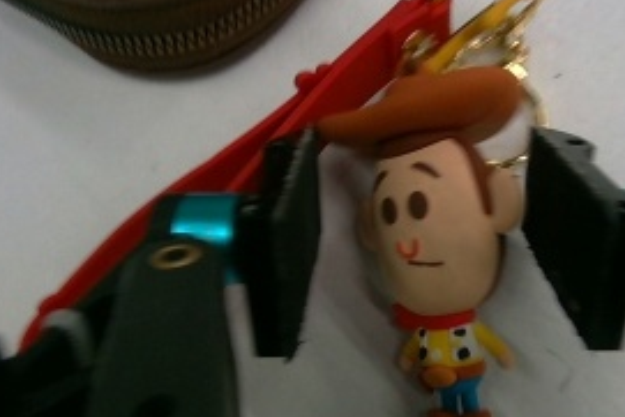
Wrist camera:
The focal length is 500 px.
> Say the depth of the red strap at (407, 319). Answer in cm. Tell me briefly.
Relative to the camera, the red strap at (407, 319) sits at a depth of 10.3 cm.
